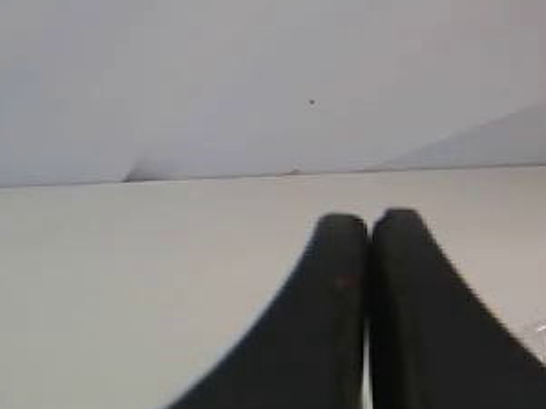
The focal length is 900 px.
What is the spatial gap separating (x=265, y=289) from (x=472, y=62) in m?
0.24

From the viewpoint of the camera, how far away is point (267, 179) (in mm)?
729

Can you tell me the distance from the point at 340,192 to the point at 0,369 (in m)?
0.28

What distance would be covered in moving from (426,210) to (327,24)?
0.515 ft

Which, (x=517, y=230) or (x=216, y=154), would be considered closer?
(x=517, y=230)

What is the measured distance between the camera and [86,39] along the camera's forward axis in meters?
0.68

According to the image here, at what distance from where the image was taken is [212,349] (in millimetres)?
531

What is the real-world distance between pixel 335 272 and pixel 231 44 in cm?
57.9

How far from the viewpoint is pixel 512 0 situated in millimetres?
646

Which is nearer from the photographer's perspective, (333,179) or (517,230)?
(517,230)

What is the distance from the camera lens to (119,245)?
64.8 cm

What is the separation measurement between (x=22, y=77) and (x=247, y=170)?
0.607ft

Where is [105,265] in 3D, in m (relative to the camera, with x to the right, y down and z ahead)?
(-0.111, 0.039, 0.627)

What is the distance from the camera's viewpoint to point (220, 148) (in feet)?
2.37

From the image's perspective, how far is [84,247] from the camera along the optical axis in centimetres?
65.2

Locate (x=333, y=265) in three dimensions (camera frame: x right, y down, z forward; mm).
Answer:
(7, 7, 112)

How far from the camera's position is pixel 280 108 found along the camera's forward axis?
2.299 ft

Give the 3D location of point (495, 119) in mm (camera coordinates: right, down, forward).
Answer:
(176, -66, 700)

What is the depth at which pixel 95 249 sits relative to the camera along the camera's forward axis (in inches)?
25.52

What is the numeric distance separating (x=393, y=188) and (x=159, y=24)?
21.8 cm
